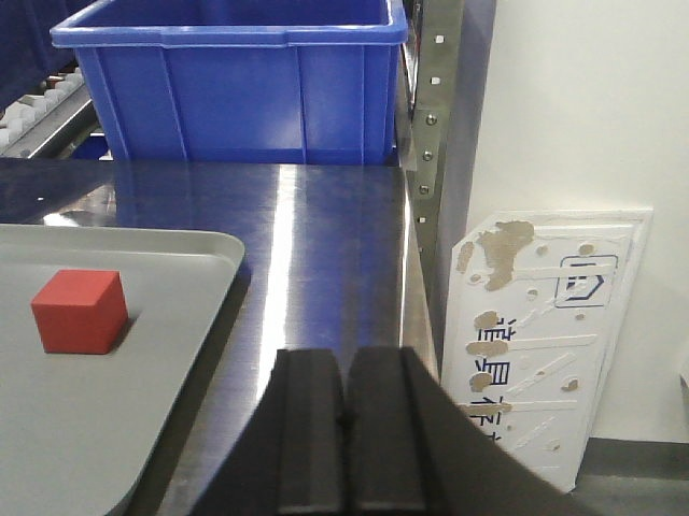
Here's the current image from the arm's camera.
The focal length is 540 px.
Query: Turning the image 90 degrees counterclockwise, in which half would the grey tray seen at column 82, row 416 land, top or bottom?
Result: bottom
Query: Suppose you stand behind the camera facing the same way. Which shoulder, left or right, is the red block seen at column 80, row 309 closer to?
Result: left
